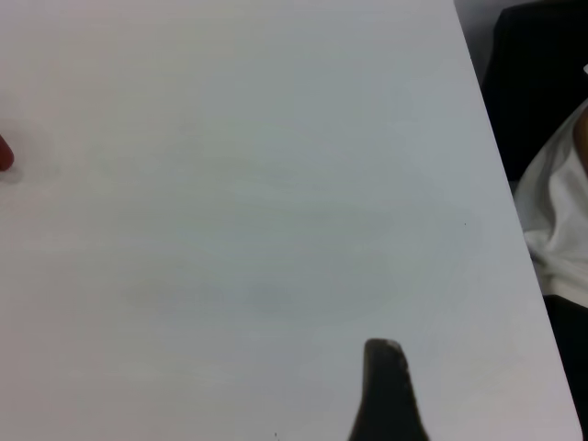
Looking at this photo, what's the depth of the white garment (centimetres)?
Answer:
71.8 centimeters.
